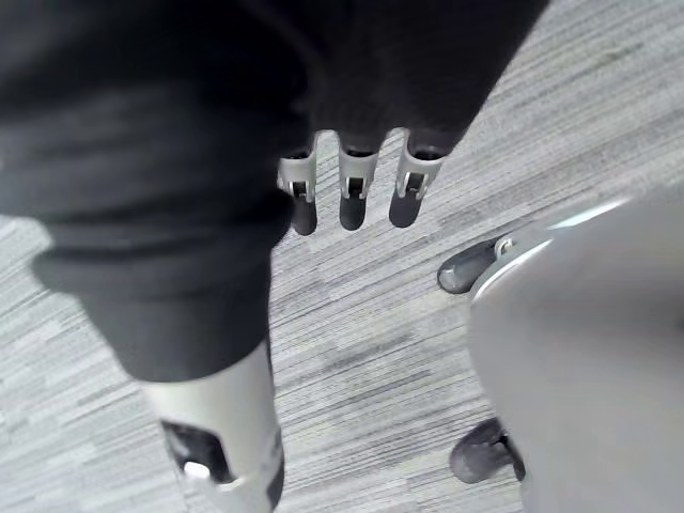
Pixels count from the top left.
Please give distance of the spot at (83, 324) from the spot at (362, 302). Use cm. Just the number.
64.3

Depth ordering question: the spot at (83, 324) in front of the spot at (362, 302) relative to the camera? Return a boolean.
False

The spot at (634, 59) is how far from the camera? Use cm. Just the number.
45.6

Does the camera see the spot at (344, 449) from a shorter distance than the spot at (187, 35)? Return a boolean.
False

